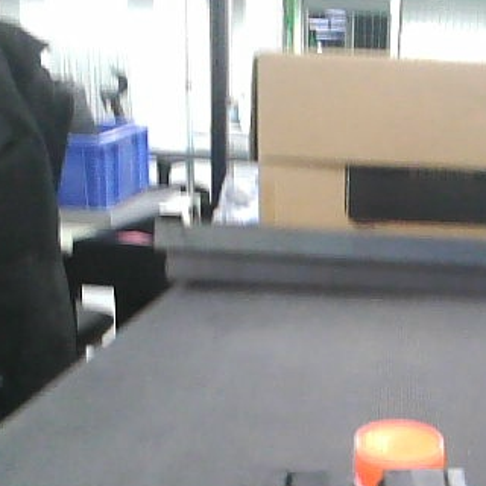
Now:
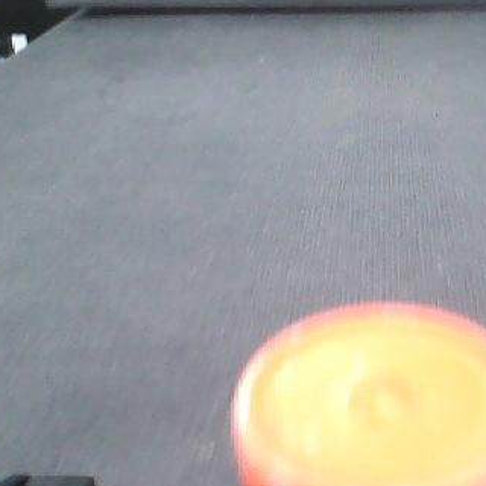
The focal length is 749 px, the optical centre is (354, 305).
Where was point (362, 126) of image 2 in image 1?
[379, 367]
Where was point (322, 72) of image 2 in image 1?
[354, 333]
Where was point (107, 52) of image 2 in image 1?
[219, 315]
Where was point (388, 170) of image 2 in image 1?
[395, 392]
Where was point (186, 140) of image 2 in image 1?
[277, 370]
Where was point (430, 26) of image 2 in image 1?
[423, 307]
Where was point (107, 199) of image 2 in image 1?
[240, 399]
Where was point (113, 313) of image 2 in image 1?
[255, 451]
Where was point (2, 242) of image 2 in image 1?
[190, 417]
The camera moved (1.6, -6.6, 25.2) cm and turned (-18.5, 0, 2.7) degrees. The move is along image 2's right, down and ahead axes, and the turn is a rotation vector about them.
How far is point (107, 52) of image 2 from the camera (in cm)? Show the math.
Same point in image 1: (219, 315)
Lens distortion: small
With the camera's turn undone = (219, 315) rotated by (18.5, 0, -2.7) degrees = (207, 72)
Parallax in x = 207 - 107 = 100 px
Pixels from centre = 207 - 354 = -147 px
Depth = (focal length · move right - pixels from centre · move ahead) / parallax = (749 · 1.6 - (-147) · 25.2) / 100 = (1198.4 - (-3704.4)) / 100 = 4902.8 / 100 = 49.0 cm
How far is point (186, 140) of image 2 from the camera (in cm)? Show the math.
Same point in image 1: (277, 370)
Lens distortion: small
With the camera's turn undone = (277, 370) rotated by (18.5, 0, -2.7) degrees = (273, 128)
Parallax in x = 273 - 186 = 87 px
Pixels from centre = 273 - 354 = -81 px
Depth = (focal length · move right - pixels from centre · move ahead) / parallax = (749 · 1.6 - (-81) · 25.2) / 87 = (1198.4 - (-2041.2)) / 87 = 3239.6 / 87 = 37.2 cm
